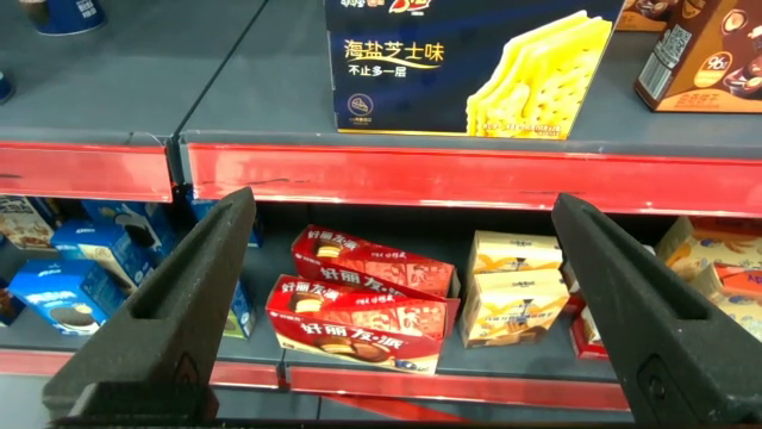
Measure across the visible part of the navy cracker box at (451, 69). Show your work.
True span: about 15.8 cm
Opposite edges: (332, 69), (595, 69)
Span in pixels = 595 - 332 = 263 px
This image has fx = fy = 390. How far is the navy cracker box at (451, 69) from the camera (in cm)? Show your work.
Distance = focal length * true span / span in pixels = 390 * 15.8 / 263 = 23.4 cm
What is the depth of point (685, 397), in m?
0.070
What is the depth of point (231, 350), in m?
0.592
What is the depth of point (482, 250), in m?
0.534
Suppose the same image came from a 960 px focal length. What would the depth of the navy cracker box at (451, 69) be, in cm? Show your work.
Distance = focal length * true span / span in pixels = 960 * 15.8 / 263 = 57.7 cm
